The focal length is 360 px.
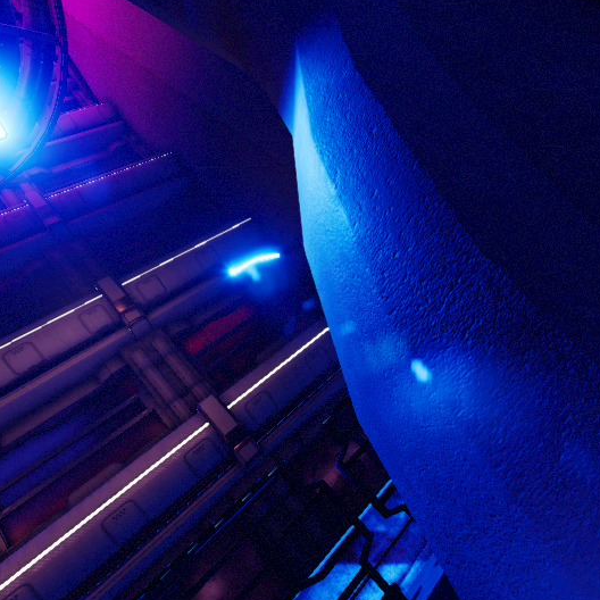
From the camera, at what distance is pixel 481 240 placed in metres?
1.24

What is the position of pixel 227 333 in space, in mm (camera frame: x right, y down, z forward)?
(-2067, 998, 10761)

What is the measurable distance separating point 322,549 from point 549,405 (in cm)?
787

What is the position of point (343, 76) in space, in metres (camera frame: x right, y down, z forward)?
(0.26, -1.30, 2.17)

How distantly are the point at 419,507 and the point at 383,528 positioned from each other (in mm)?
1852

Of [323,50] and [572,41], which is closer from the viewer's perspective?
[323,50]

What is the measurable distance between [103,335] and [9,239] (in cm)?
484

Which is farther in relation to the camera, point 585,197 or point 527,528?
point 585,197

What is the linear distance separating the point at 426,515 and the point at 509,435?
0.79 meters

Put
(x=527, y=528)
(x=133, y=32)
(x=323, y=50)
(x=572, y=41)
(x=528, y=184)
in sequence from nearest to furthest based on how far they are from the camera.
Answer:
(x=527, y=528) < (x=528, y=184) < (x=323, y=50) < (x=572, y=41) < (x=133, y=32)

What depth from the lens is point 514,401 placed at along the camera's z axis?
42.1 inches

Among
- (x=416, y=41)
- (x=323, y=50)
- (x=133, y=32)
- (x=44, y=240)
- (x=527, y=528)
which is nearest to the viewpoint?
(x=527, y=528)

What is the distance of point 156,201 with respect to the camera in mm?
13534

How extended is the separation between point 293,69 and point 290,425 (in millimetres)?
6942

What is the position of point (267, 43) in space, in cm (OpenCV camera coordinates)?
(-33, -273, 404)

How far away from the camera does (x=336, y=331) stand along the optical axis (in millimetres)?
2242

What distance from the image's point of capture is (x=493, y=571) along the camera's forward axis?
1.23m

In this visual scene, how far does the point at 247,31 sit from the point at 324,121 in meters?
3.20

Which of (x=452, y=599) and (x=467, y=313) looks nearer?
(x=467, y=313)

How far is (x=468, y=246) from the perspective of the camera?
1.26 metres

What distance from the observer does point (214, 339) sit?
10712 mm

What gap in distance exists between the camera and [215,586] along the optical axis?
23.5ft

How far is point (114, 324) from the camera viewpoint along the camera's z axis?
9852 millimetres
